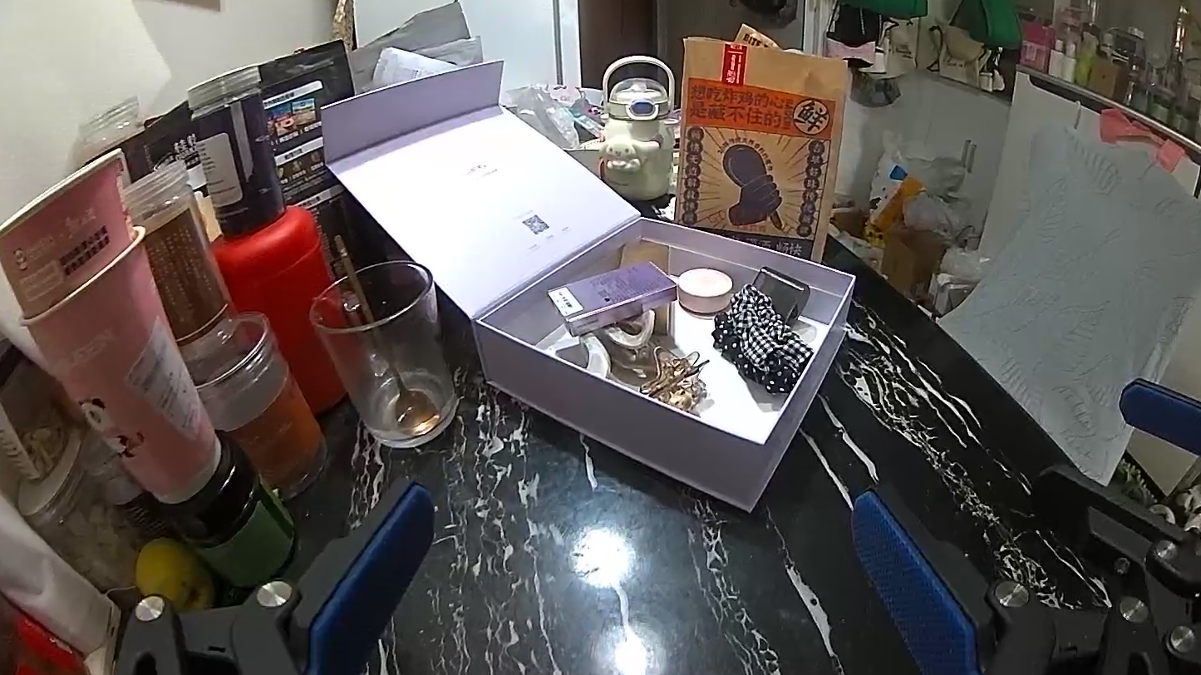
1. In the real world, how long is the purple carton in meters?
0.090 meters.
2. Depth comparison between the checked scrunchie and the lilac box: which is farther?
The checked scrunchie.
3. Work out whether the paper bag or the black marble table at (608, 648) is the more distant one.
The paper bag.
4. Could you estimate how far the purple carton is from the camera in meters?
0.381 meters.
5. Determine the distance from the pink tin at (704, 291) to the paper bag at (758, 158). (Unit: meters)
0.136 meters.
